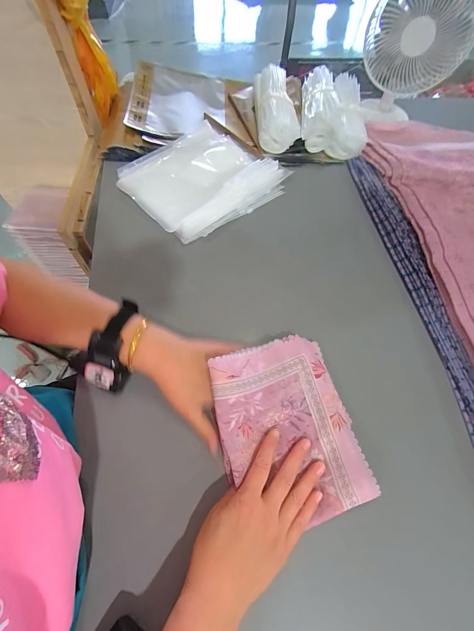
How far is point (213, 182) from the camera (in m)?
0.53
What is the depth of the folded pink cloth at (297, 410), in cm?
33.9
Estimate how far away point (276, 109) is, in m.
0.60
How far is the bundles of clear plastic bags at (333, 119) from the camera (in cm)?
63.6
